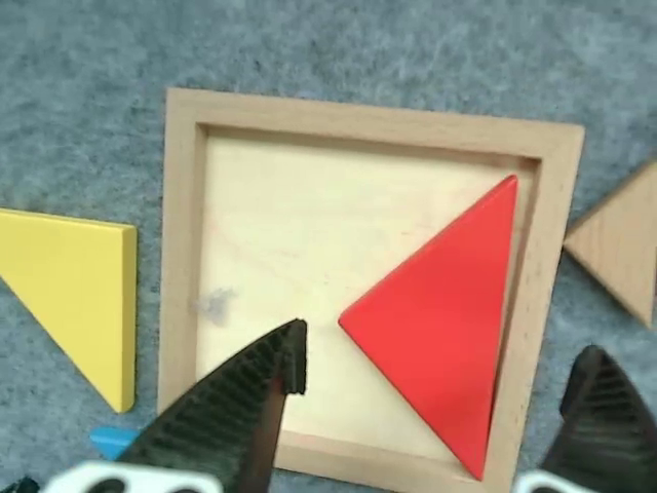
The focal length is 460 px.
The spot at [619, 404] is fifty-four millimetres above the tabletop.
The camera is one hundred forty-six millimetres above the tabletop.
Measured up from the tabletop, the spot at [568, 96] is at zero millimetres.
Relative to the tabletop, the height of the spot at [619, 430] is sixty-one millimetres.
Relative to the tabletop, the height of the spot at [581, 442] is sixty-six millimetres.
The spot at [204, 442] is seventy-seven millimetres above the tabletop.
